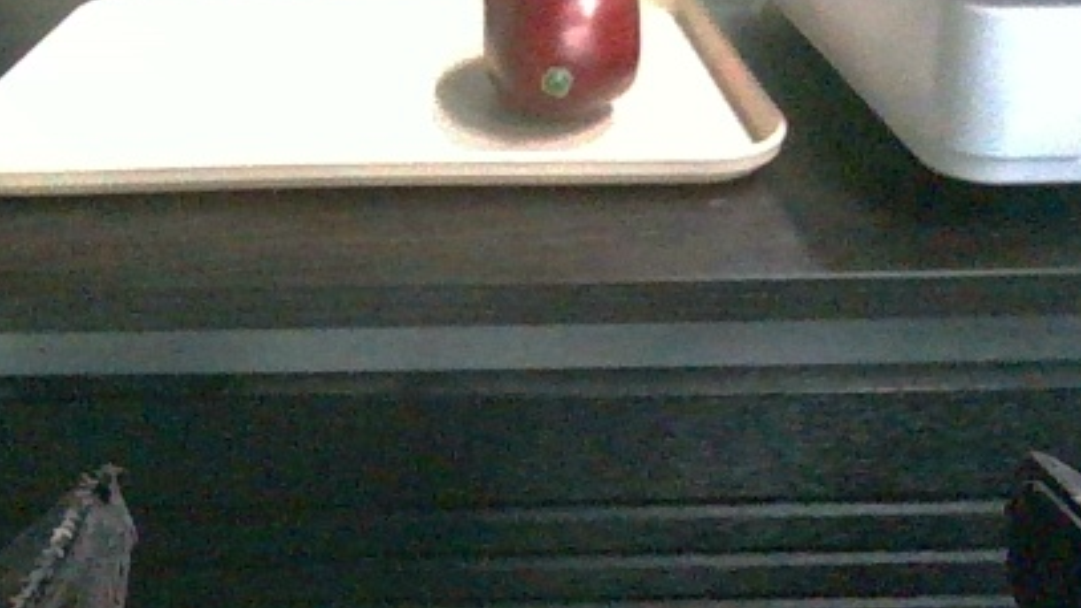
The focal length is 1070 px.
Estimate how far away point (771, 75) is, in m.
0.457
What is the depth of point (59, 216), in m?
0.361
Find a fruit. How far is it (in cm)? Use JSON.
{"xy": [561, 19], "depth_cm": 37.9}
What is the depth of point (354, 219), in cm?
35.3
